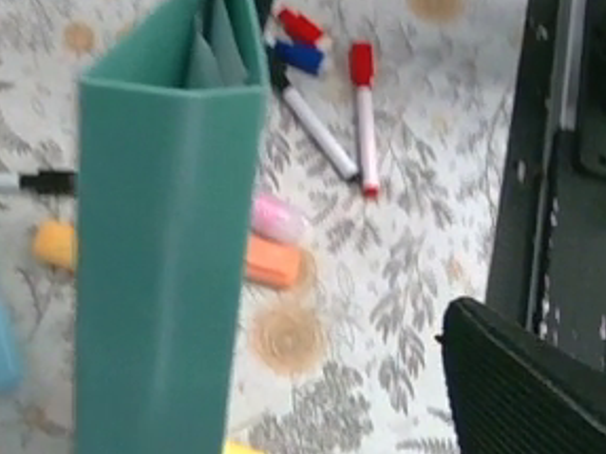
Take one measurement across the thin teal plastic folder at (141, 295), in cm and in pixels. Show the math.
True size ≈ 2.0 cm
Endpoints: (79, 294), (240, 298)
Size in the image = sqrt((240 - 79)^2 + (298 - 294)^2) = 161 px
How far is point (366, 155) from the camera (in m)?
0.56
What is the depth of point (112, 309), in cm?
11.2
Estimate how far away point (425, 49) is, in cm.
60.2
